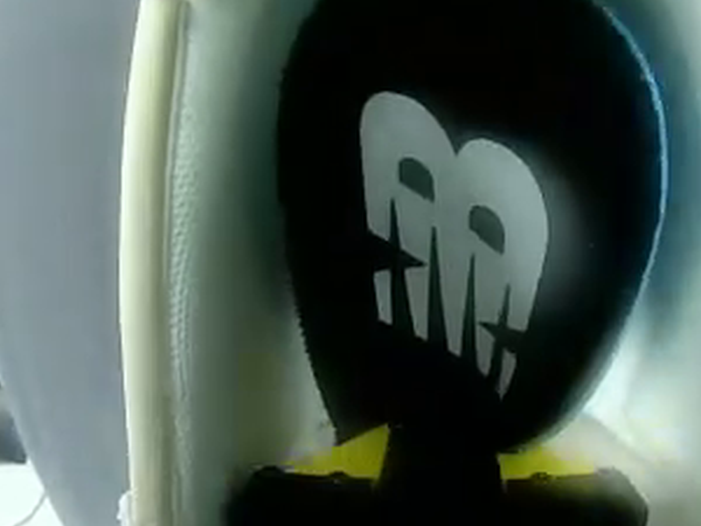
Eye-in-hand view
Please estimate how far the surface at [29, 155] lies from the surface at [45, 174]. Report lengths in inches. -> 0.5
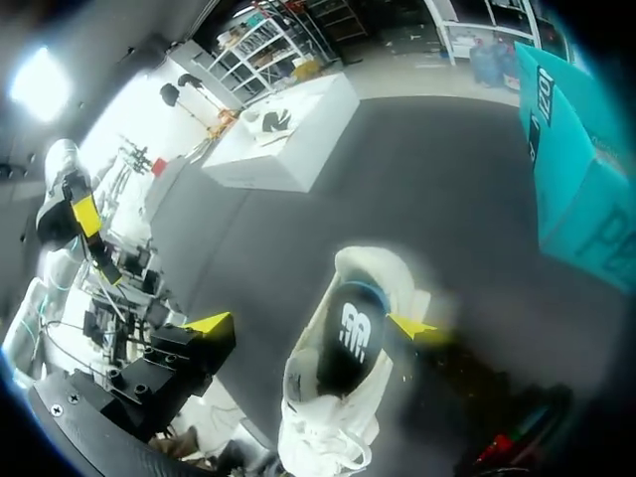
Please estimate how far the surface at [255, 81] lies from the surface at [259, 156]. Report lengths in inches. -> 189.9
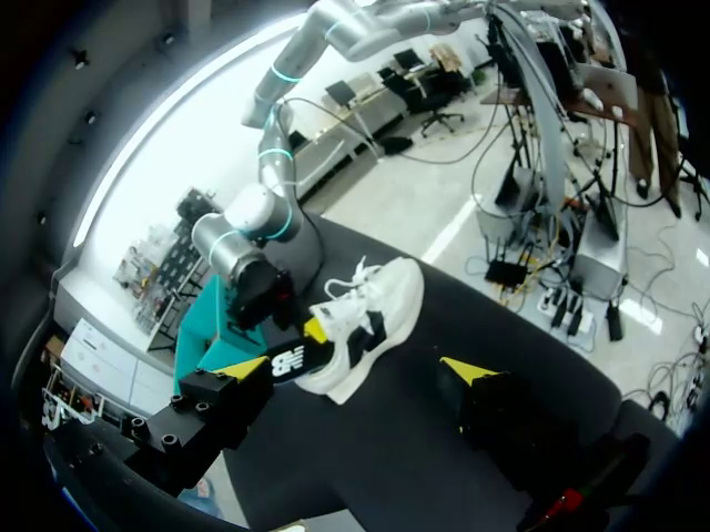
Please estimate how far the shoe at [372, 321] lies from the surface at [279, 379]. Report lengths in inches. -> 6.4
